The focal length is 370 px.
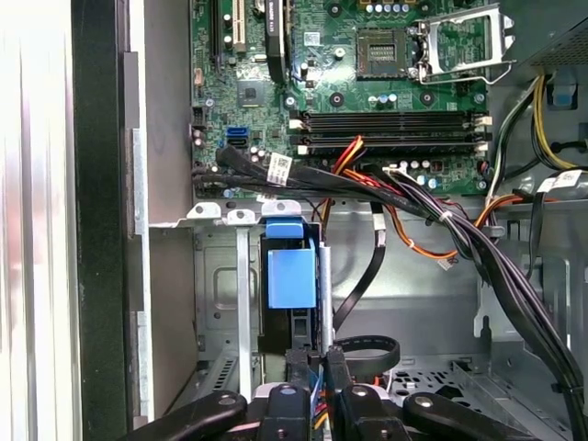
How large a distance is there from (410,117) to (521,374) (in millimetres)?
214

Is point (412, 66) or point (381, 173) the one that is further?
point (412, 66)

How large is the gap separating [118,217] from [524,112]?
0.316 meters

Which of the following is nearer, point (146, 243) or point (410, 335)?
point (146, 243)

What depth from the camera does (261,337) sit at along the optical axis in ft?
0.548

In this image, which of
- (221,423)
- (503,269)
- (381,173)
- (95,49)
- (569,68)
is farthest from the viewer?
(569,68)

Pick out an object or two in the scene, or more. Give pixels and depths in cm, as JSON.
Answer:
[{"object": "disk", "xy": [289, 277], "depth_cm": 16.2}]

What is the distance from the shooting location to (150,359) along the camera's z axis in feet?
0.504

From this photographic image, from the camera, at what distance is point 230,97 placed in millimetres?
301

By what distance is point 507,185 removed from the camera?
31.0cm

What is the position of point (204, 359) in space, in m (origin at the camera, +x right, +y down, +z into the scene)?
(-0.076, 0.117, 0.313)

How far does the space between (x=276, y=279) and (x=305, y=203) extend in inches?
4.68

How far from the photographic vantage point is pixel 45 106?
320mm

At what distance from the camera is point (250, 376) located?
166mm

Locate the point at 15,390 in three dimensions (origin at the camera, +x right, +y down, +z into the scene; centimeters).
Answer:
(-24.9, 15.0, 32.4)

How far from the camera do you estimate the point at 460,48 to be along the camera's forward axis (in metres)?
0.296

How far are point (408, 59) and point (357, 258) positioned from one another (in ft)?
0.566

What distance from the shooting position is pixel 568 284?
21.6cm
